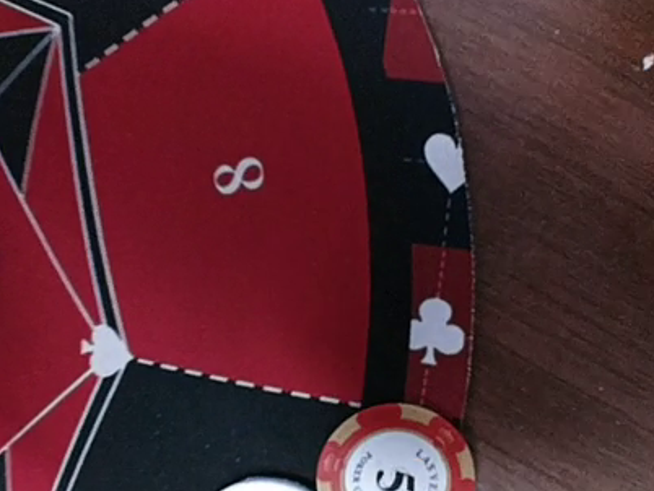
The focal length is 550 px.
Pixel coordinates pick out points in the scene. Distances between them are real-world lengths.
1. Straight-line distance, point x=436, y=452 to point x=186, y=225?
From point x=436, y=452 to point x=186, y=225 it is 89mm.
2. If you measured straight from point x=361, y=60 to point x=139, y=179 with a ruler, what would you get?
Measured in 3D, the distance from point x=361, y=60 to point x=139, y=179 is 70mm.
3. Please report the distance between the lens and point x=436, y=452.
The distance from the camera to point x=436, y=452 is 128mm.
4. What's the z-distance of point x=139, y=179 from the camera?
Relative to the camera, point x=139, y=179 sits at a depth of 151mm.
